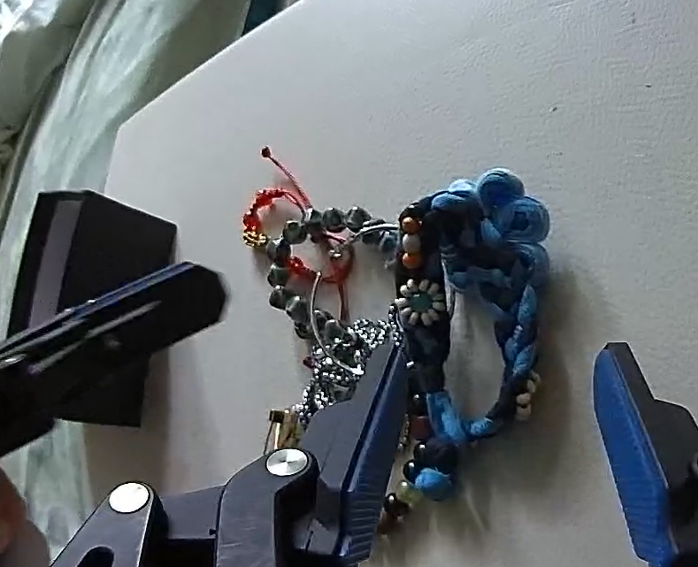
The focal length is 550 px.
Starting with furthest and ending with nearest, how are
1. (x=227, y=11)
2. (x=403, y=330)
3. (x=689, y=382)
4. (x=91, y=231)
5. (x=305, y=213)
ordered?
(x=227, y=11), (x=91, y=231), (x=305, y=213), (x=403, y=330), (x=689, y=382)

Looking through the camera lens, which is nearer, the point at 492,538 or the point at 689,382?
the point at 689,382

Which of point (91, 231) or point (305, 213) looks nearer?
point (305, 213)

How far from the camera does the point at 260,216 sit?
0.243 m

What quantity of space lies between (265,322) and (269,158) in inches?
2.85

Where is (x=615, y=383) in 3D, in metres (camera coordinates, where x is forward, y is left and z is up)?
(0.095, -0.050, -0.021)

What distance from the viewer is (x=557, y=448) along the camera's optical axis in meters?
0.134

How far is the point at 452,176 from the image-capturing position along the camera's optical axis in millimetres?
176

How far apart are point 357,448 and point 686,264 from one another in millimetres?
94

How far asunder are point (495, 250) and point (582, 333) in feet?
0.107

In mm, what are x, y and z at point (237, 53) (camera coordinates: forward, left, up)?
(295, 71, 130)

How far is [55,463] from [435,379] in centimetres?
36.3

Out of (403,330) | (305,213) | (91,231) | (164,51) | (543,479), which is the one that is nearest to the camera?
(543,479)

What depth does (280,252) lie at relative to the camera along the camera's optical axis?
0.696ft

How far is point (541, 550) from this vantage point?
13.1cm

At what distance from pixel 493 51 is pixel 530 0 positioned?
0.024 metres

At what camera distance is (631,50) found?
0.453 ft

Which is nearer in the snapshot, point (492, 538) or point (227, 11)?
point (492, 538)

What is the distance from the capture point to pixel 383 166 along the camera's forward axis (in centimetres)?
19.8

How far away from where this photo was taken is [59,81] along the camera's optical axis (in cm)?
64.3

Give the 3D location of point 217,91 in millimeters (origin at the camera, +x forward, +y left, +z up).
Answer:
(299, 81, 107)

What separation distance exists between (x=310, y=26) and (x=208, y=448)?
0.678 ft

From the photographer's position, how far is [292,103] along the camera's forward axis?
0.807 ft
